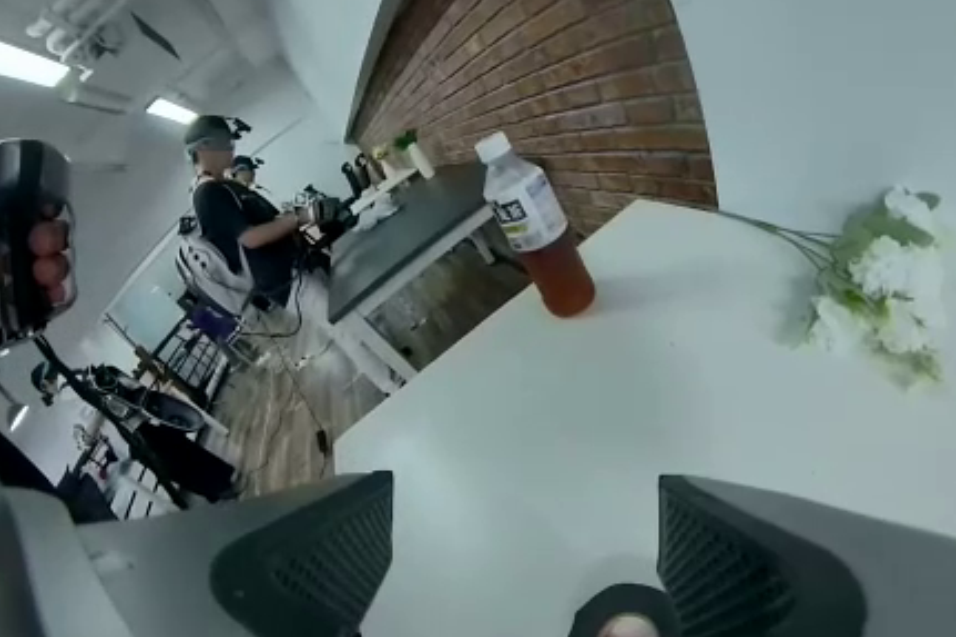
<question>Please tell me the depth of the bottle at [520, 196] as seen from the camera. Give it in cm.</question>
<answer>29.0 cm</answer>
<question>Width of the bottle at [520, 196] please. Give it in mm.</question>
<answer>58 mm</answer>
